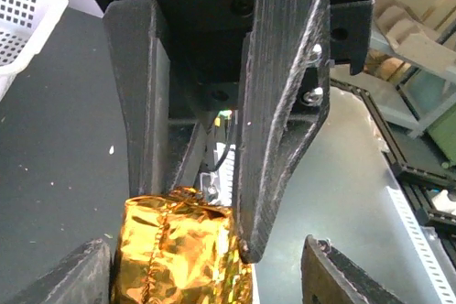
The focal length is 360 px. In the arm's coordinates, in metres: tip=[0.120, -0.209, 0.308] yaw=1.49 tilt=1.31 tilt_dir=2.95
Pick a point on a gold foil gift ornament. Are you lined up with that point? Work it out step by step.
Gold foil gift ornament: pixel (182, 290)
Where the gripper would land if lowered vertically: (209, 259)
Gap right in the image ≈ -0.008 m
Gap up in the image ≈ -0.012 m
Image right, in the arm's axes = (cos(yaw), sin(yaw)) = (cos(1.49), sin(1.49)) = (0.081, 0.997)
Image up, in the arm's axes = (-sin(yaw), cos(yaw)) = (-0.997, 0.081)
Move = gap right × image right + gap up × image up = -0.008 × (0.081, 0.997) + (-0.012) × (-0.997, 0.081) = (0.011, -0.009) m
Target = tip + move = (0.120, -0.209) + (0.011, -0.009) = (0.131, -0.218) m
Length of the move = √(0.011² + (-0.009)²) = 0.014 m
Lined up (within 0.02 m)? 0.014 < 0.02, so yes
